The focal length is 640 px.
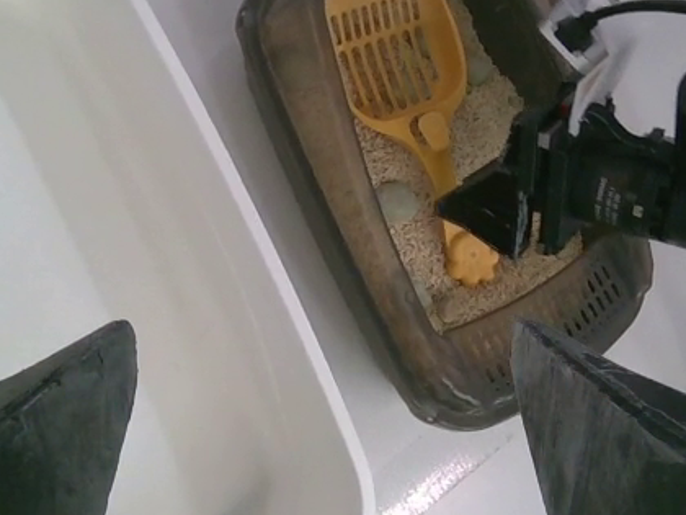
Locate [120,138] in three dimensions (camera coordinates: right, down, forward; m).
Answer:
(-0.149, -0.079, 0.420)

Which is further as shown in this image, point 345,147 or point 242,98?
point 242,98

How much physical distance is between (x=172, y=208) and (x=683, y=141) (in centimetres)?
30.1

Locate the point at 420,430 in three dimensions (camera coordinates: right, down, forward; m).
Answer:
(0.059, 0.132, 0.484)

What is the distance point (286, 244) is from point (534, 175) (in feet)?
0.59

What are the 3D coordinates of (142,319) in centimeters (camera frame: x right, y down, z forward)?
(-13.0, 4.0, 41.0)

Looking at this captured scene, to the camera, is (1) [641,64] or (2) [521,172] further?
(1) [641,64]

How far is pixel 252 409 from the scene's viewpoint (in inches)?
16.81

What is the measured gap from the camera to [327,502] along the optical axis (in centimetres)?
38.6

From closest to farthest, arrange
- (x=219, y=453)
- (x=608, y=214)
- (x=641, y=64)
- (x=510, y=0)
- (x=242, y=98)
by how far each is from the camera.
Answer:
(x=608, y=214) < (x=219, y=453) < (x=242, y=98) < (x=510, y=0) < (x=641, y=64)

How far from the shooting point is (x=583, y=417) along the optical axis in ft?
0.35

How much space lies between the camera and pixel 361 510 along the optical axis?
35.9cm

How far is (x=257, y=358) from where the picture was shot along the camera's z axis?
41.4cm

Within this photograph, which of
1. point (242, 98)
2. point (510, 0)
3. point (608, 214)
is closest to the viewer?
point (608, 214)

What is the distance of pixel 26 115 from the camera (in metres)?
0.40

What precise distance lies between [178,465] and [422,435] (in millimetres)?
183

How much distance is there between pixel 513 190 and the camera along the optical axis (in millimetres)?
408

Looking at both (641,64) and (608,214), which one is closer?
(608,214)

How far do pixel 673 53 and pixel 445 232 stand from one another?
0.40 meters

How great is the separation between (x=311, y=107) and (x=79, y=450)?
1.016ft

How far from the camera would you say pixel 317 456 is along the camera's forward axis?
39.1 centimetres

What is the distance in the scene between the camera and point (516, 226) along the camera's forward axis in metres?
0.41

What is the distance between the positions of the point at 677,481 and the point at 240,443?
376 millimetres
